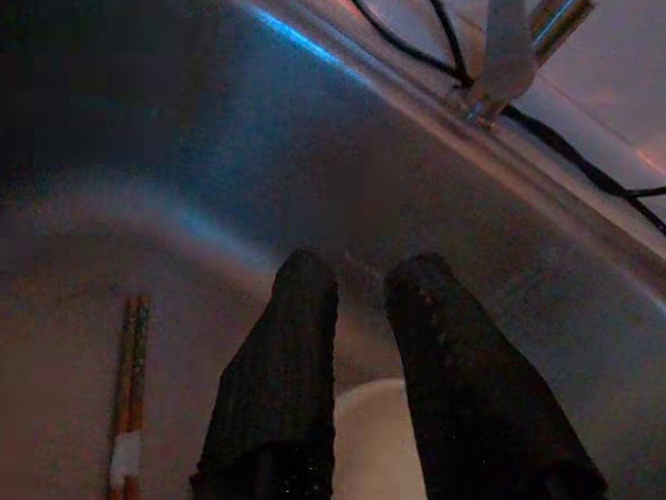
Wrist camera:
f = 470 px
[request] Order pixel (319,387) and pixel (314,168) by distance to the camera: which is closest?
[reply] pixel (319,387)
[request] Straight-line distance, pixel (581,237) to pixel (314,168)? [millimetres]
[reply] 179
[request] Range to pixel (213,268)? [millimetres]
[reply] 332
